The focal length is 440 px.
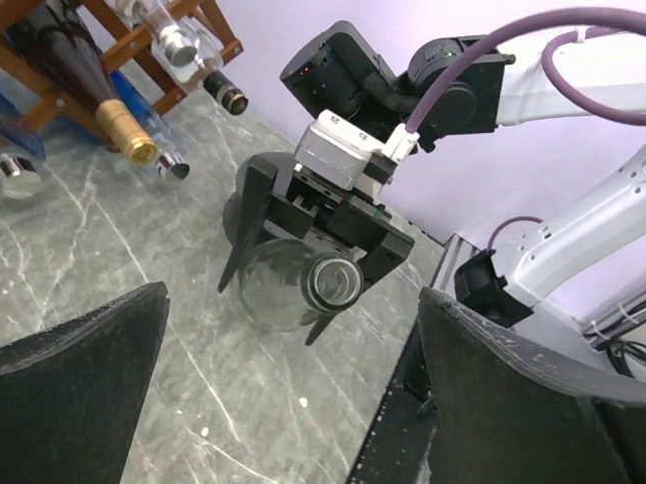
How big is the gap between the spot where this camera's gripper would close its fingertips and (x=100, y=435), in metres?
0.070

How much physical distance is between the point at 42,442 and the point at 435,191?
2.541 feet

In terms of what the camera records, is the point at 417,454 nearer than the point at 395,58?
Yes

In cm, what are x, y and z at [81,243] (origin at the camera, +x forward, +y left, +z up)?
(46.5, 26.3, -0.2)

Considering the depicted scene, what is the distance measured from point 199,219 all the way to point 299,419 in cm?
28.4

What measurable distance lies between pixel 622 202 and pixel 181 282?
45.0cm

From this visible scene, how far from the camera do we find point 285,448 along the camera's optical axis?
40.7cm

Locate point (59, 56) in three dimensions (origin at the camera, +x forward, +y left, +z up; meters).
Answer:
(0.414, 0.257, 0.181)

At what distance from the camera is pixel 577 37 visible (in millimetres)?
333

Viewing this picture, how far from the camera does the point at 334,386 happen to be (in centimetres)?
48.0

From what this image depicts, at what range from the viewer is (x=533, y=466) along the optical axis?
75mm

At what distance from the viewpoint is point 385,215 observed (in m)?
0.317

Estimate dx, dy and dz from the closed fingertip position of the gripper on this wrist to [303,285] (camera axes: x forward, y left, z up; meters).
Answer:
(0.076, 0.000, -0.004)

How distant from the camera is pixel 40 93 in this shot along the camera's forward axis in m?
0.466

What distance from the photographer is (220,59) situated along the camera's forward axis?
55.9 cm

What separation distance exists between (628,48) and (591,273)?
0.526 metres

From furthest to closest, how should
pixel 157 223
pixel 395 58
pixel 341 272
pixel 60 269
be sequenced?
1. pixel 395 58
2. pixel 157 223
3. pixel 60 269
4. pixel 341 272

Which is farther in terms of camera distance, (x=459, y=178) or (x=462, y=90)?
(x=459, y=178)

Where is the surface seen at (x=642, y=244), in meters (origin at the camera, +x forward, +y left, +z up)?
(0.695, -0.504, -0.004)

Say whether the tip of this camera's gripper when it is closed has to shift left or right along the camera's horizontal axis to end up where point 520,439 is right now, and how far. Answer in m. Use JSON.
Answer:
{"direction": "right", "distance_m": 0.046}

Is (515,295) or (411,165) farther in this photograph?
(411,165)

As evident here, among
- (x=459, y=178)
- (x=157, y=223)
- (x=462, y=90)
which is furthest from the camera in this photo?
(x=459, y=178)

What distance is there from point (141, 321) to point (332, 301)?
115 millimetres

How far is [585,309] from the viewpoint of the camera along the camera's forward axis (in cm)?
77.8

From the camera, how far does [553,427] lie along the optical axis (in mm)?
68

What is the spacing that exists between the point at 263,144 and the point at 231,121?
7.3 cm

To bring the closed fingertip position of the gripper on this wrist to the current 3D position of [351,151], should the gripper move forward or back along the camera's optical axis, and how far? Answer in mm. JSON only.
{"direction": "forward", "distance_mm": 108}
